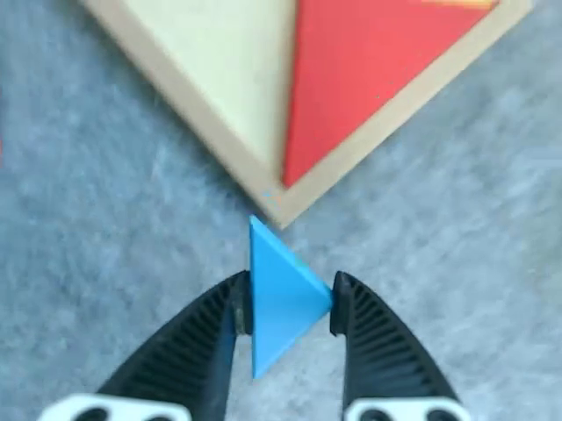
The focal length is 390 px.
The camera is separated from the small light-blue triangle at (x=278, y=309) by 12 centimeters.
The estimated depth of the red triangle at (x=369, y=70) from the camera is 14 centimeters.
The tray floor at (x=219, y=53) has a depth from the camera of 14 centimeters.
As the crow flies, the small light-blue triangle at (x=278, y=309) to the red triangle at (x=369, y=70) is 9 centimeters.
